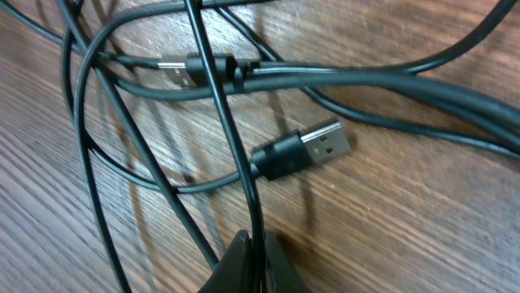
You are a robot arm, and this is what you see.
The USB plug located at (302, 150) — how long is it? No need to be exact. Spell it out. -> Three centimetres.
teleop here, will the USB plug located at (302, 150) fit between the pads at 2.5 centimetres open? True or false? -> True.
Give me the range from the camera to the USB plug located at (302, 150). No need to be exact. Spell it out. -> Eight centimetres.
